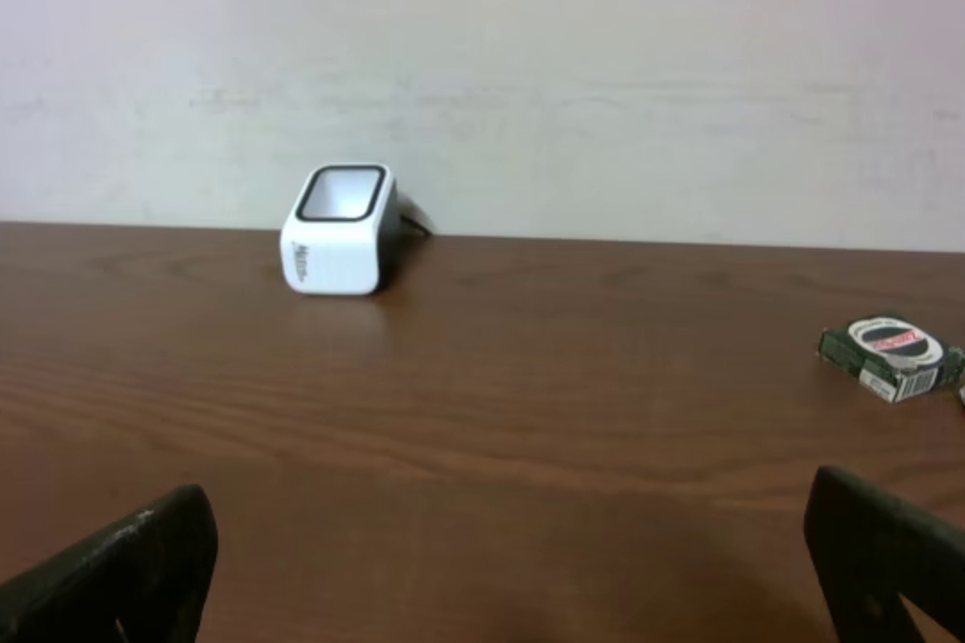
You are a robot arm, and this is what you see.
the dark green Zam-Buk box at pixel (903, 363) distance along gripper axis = 26.0 centimeters
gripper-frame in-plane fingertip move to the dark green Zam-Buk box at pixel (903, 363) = 26.2 centimeters to the right and 11.1 centimeters down
